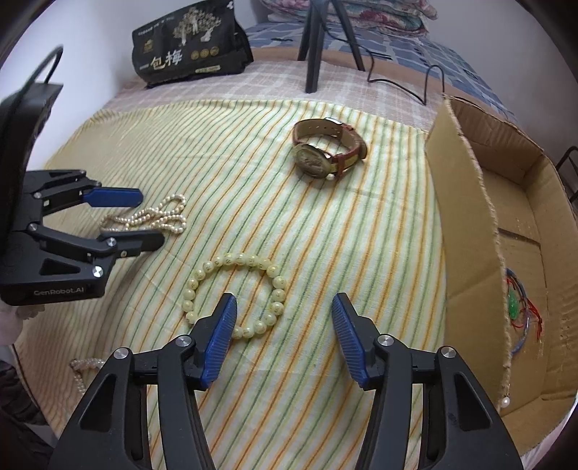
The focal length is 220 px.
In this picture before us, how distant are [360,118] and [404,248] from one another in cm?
14.3

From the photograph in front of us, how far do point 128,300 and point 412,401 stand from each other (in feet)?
0.67

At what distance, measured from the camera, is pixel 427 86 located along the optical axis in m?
0.25

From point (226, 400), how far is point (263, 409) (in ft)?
0.07

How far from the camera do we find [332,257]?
134mm

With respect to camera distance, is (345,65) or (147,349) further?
(345,65)

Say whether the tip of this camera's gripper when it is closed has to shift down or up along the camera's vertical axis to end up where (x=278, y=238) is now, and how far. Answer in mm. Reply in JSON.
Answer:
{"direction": "up", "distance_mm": 38}

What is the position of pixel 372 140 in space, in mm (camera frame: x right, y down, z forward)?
(81, -92, 179)

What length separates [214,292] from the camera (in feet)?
0.43

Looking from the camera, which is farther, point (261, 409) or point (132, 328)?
point (132, 328)

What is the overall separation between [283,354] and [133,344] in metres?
0.10

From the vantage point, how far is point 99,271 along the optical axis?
90 millimetres

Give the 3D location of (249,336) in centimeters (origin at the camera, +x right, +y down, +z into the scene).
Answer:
(-2.0, 5.4, 11.6)

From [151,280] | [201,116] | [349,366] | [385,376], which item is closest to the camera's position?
[385,376]

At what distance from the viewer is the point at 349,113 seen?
0.636 feet

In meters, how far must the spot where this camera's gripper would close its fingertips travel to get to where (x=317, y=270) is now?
0.03

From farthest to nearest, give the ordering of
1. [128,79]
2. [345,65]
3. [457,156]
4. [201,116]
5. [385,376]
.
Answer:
[128,79], [345,65], [201,116], [457,156], [385,376]

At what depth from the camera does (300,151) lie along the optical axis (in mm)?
160

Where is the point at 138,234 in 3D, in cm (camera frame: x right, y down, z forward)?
(-10.2, -0.4, 13.1)

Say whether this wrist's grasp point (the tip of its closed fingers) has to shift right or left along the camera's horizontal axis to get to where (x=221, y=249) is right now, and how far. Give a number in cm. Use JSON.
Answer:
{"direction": "left", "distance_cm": 4.3}

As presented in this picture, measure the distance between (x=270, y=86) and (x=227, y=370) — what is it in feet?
1.01

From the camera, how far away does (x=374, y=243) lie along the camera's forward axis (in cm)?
13.6

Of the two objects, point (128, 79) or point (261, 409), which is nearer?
point (261, 409)

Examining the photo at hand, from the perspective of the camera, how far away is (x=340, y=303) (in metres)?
0.11

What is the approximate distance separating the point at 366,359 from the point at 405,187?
0.14 metres

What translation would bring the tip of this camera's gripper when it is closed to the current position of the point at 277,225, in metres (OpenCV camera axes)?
(-0.005, -0.047, 0.019)

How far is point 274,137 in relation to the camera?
18.7cm
